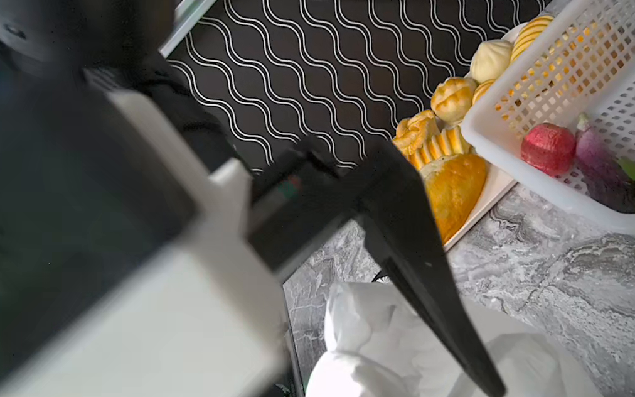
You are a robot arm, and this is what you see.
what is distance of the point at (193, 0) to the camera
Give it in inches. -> 24.2 in.
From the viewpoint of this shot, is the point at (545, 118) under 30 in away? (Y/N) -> Y.
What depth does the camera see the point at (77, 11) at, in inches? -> 4.7 in.
